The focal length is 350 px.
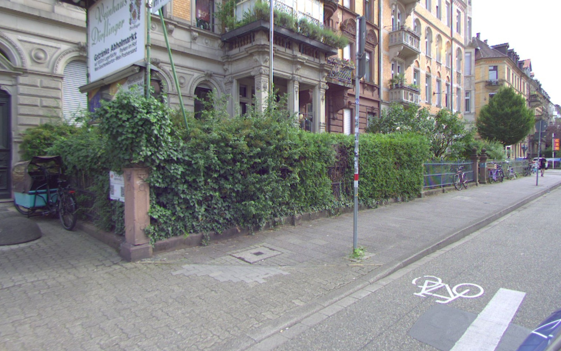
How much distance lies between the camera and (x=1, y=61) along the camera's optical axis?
822 centimetres

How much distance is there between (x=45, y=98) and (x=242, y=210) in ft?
22.0

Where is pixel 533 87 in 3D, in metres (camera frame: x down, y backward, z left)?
(-15.92, -67.48, -47.50)

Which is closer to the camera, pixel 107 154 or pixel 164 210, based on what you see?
pixel 107 154

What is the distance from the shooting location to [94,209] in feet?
19.7

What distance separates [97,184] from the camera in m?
5.68

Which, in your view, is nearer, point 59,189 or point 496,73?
point 59,189

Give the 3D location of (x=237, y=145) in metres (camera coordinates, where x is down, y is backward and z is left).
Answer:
(-0.50, -6.02, 0.75)

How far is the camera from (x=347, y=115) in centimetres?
2054

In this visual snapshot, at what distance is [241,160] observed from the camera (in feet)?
20.6

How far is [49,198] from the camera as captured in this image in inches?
269

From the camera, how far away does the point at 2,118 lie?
339 inches

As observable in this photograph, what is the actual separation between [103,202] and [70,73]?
604 cm

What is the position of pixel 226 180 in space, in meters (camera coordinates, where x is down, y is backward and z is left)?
(0.08, -6.03, 0.94)

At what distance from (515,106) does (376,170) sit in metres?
35.9

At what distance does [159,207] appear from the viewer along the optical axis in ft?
16.9

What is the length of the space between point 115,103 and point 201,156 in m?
1.52

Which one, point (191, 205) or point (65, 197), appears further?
point (65, 197)

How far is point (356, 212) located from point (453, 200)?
478 centimetres

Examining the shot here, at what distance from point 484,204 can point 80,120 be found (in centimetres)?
1104

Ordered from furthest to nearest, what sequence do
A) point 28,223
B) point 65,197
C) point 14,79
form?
1. point 14,79
2. point 28,223
3. point 65,197

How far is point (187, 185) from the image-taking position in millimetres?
5525

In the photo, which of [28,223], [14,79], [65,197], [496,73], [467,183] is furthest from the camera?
[496,73]
